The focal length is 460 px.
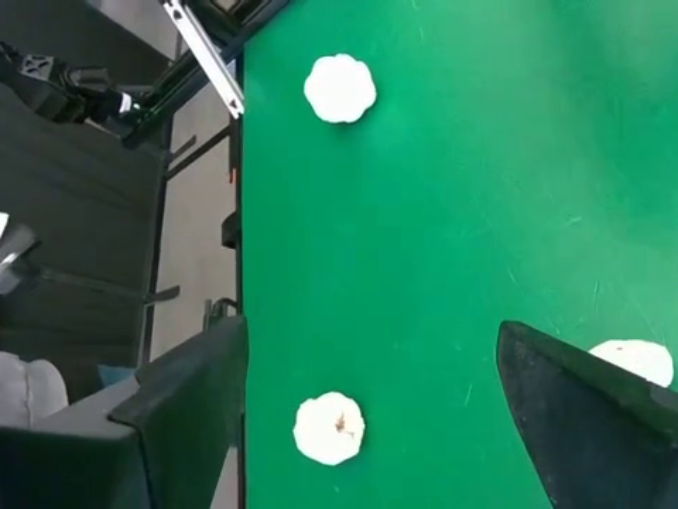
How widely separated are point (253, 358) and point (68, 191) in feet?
6.899

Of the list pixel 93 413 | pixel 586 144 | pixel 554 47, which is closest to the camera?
pixel 93 413

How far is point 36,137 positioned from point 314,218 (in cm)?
219.4

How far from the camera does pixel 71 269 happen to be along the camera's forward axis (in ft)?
6.596

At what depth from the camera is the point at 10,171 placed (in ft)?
6.324

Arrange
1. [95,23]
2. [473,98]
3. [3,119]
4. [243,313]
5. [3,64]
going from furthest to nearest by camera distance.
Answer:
[95,23], [3,119], [3,64], [243,313], [473,98]

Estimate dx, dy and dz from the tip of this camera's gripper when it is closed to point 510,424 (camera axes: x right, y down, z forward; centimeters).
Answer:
(8.8, 7.7, 15.0)

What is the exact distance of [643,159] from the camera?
257 millimetres

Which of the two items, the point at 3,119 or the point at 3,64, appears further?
the point at 3,119

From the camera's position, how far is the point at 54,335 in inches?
73.66

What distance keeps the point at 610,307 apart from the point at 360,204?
0.201 m

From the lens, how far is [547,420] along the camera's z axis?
0.285ft

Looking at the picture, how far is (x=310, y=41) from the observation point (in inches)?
20.00

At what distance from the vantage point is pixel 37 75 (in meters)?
0.616

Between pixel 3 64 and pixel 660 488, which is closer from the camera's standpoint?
pixel 660 488

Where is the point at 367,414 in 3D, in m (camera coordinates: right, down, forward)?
(0.020, 0.112, 0.319)

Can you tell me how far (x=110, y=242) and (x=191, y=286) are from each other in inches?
19.05

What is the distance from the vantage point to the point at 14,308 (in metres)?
1.783

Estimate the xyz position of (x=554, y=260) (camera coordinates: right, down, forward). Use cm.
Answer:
(12.7, 0.4, 27.1)

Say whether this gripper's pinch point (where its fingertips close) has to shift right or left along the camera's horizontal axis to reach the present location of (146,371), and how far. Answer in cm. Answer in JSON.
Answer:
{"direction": "left", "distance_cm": 4.1}

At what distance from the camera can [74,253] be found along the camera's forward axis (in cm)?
204.1

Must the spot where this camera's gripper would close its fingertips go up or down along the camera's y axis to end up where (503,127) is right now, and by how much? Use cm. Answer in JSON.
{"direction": "up", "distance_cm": 10.7}

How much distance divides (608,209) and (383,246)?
0.153 meters

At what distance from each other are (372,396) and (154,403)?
27.5 cm

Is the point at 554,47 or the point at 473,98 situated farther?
the point at 473,98

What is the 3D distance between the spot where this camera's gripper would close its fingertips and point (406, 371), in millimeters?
213

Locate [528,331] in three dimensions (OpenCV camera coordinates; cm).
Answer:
(4.1, 1.7, 9.9)
